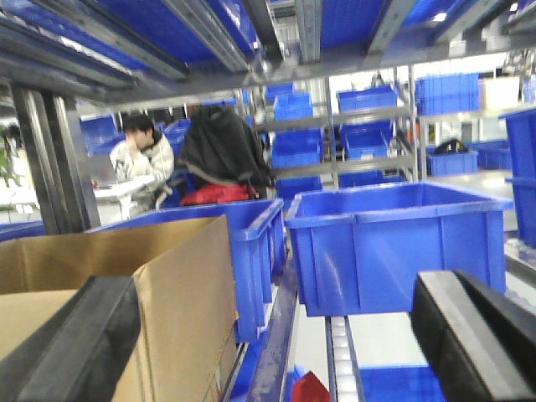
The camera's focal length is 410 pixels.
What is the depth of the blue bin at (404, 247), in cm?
64.9
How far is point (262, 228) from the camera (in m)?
0.65
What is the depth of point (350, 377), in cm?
52.9
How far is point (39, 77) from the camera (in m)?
0.84
